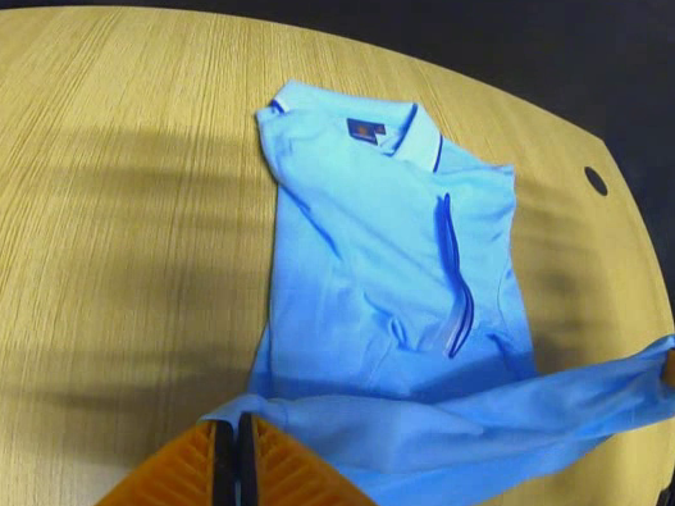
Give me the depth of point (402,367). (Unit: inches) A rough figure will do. Somewhere near 11 in.
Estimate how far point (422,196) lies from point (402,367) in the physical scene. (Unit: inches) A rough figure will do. Best guess: 6 in.
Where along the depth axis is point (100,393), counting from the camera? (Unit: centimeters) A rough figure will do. The depth is 20 cm.
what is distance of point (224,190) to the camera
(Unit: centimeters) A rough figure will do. It's roughly 30 cm from the lens.
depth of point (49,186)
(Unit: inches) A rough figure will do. 10 in.
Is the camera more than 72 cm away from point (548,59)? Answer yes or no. No.
